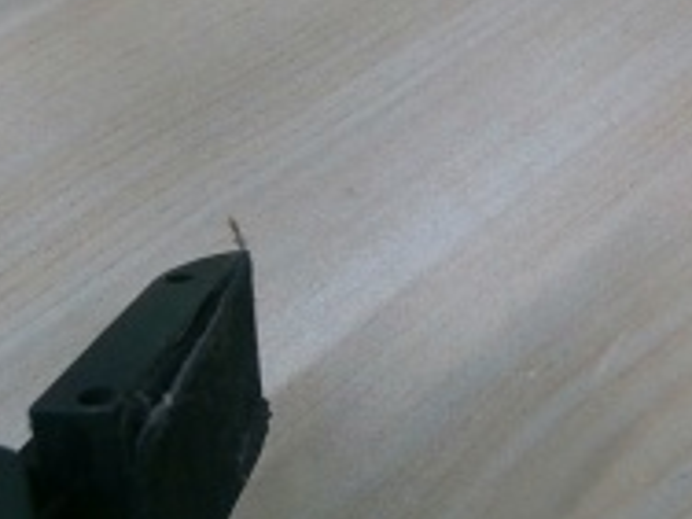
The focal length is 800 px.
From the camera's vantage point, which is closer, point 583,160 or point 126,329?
point 126,329

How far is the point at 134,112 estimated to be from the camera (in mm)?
145

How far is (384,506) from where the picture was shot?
0.120 metres

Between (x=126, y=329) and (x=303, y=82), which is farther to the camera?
(x=303, y=82)

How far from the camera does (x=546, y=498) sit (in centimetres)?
11.9

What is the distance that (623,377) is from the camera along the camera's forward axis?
12.5 centimetres

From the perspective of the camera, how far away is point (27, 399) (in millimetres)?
127

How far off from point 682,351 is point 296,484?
2.58 inches

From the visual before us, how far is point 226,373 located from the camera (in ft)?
0.282

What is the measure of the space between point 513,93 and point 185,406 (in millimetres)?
94

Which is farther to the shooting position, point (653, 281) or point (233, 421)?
point (653, 281)

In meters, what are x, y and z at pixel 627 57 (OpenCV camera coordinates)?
(0.055, -0.039, 0.148)

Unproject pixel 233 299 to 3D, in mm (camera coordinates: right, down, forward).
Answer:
(-12, 4, 89)

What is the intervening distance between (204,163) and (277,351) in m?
0.036

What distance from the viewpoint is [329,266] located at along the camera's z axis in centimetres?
13.4

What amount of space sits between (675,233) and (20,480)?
4.29 inches

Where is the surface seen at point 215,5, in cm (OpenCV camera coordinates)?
(-2.4, -4.8, 15.4)

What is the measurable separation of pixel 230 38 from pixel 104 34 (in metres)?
0.022

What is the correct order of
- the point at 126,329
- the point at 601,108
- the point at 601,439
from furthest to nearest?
the point at 601,108
the point at 601,439
the point at 126,329

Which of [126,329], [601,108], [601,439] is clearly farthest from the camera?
[601,108]

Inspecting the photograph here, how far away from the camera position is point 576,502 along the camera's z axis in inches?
4.67

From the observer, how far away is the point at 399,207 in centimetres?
13.7

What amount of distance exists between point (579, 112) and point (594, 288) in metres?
0.035
